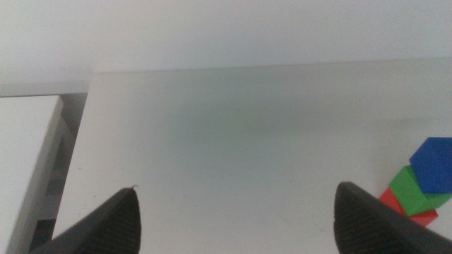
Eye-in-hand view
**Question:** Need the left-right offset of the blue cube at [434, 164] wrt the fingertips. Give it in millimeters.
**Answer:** Just about 237 mm right.

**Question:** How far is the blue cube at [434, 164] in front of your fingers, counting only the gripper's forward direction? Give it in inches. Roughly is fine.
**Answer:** Estimated 9 in.

